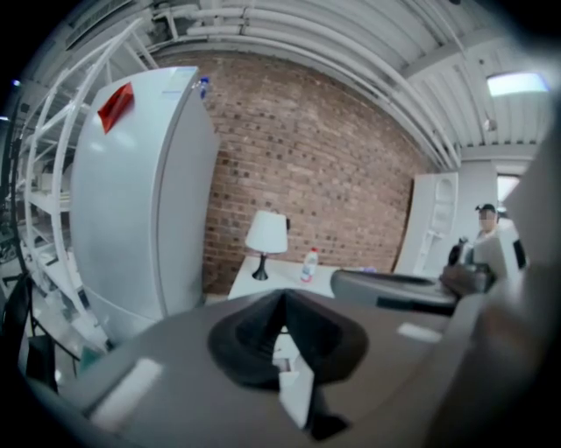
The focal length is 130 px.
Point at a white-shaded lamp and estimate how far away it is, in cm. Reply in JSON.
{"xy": [267, 237], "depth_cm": 57.8}
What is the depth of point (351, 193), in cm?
104.8
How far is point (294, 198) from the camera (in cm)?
95.0
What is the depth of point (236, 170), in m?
0.835
